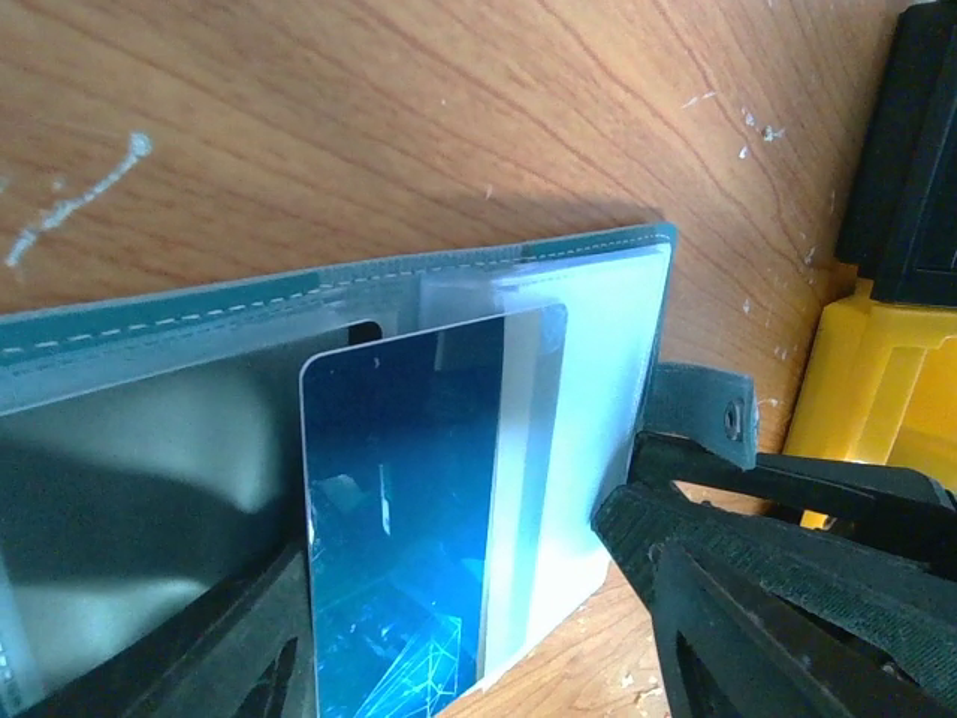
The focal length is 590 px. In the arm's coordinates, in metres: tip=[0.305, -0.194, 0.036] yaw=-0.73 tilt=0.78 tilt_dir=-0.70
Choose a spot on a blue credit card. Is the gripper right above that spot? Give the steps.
Blue credit card: pixel (404, 494)
Where the gripper would land: (434, 539)
Error right in the image ≈ -0.006 m
Error up in the image ≈ 0.012 m
Image right, in the arm's axes = (cos(yaw), sin(yaw)) = (cos(-0.73), sin(-0.73)) = (0.745, -0.667)
Image up, in the arm's axes = (-sin(yaw), cos(yaw)) = (0.667, 0.745)
Move = error right × image right + error up × image up = -0.006 × (0.745, -0.667) + 0.012 × (0.667, 0.745) = (0.004, 0.013) m
Target = tip + move = (0.305, -0.194) + (0.004, 0.013) = (0.309, -0.181) m
Length of the move = √(0.004² + 0.013²) = 0.014 m
Lined up (within 0.02 m)? 0.014 < 0.02, so yes
